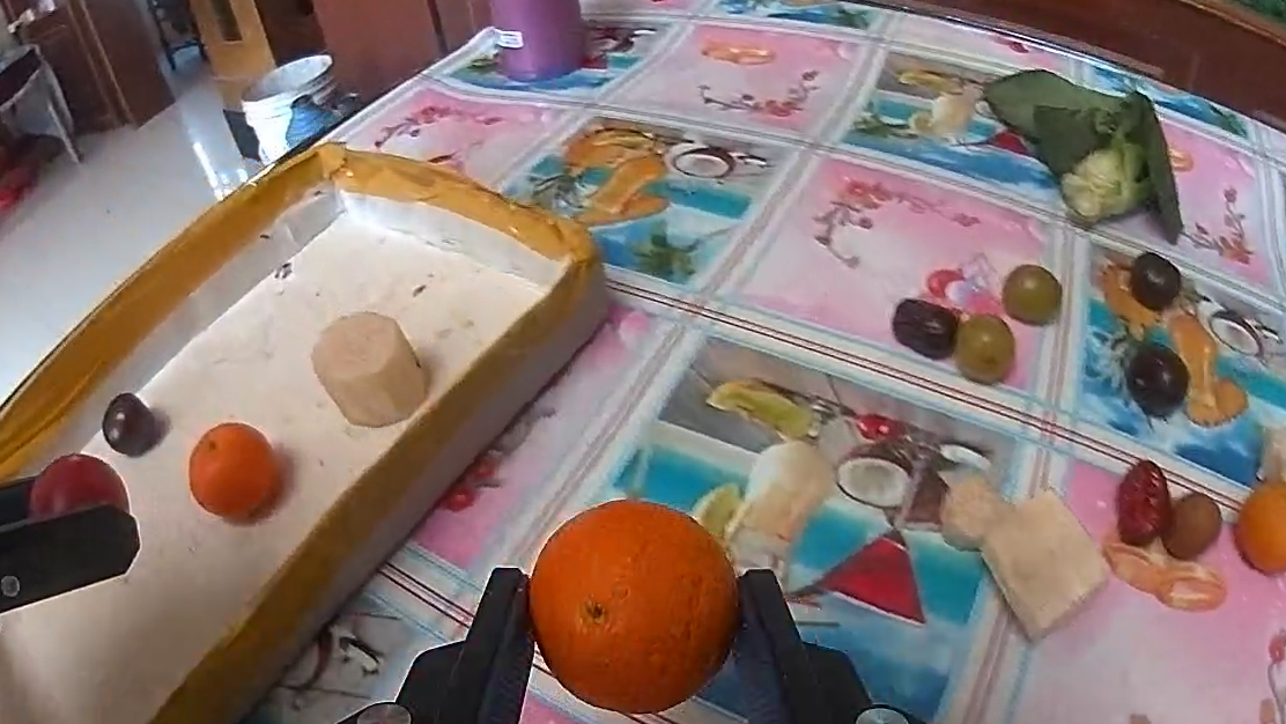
8cm wide hole, the orange at (633,595) pass or not -> Yes.
